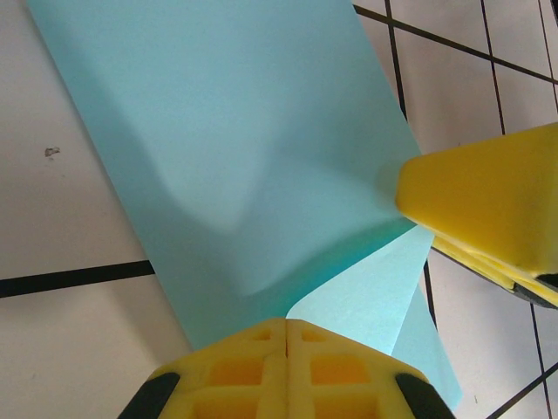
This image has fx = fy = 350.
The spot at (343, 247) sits 13.0 cm from the camera.
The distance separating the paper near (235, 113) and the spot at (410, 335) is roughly 11.6 cm.
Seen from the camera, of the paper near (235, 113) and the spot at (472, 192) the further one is the paper near (235, 113).
